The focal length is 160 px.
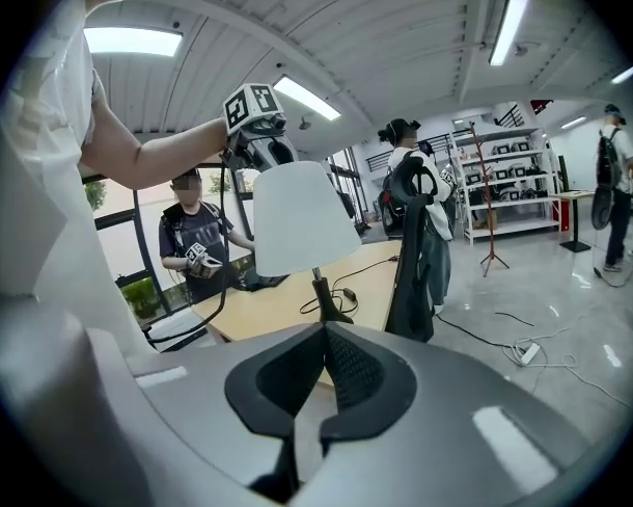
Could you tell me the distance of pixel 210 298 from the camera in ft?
2.78

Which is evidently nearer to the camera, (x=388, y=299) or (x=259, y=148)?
(x=259, y=148)

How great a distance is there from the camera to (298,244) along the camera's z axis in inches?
8.61

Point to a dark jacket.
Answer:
[416,255]

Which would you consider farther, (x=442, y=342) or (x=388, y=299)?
(x=442, y=342)

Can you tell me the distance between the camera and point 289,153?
0.27m

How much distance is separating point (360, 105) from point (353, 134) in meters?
1.02

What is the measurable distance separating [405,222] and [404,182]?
7.46 inches

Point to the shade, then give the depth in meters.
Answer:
(299,217), 0.222 meters

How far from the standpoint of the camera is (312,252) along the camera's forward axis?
21.6 cm

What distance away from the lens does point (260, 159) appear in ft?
0.76

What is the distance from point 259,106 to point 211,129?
10.6cm

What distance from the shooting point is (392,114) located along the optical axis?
241.4 cm

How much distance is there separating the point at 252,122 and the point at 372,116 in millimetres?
3671

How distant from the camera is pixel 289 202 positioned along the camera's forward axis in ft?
0.73

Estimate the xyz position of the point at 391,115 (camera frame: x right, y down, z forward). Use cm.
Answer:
(158.3, -294.6, 244.3)

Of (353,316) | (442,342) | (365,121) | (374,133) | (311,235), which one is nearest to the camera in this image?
(311,235)

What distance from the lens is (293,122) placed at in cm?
231.0

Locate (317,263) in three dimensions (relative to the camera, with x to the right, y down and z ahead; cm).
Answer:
(0.1, 1.4, 21.4)
